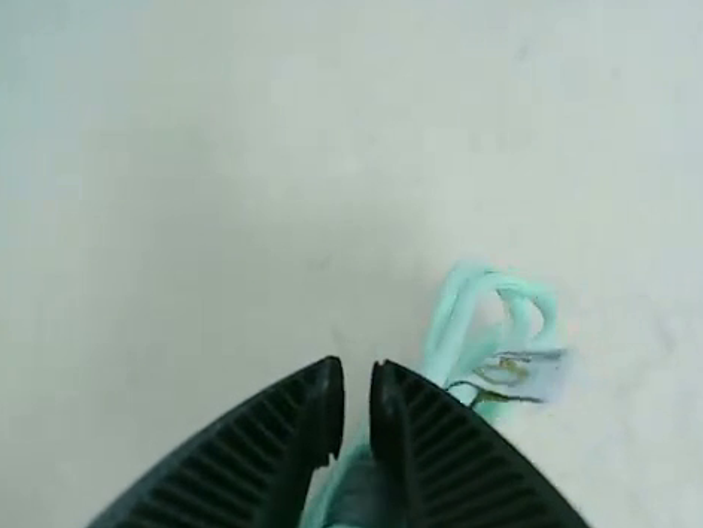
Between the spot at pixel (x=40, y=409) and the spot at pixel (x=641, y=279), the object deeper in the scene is the spot at pixel (x=40, y=409).
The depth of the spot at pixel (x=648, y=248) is 30 centimeters.
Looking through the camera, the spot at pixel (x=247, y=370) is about 34 centimeters away.
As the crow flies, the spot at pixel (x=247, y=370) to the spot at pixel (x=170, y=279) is 7 centimeters.
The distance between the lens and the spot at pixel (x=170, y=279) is 36 centimeters.
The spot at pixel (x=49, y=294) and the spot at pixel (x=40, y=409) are 6 centimeters apart.
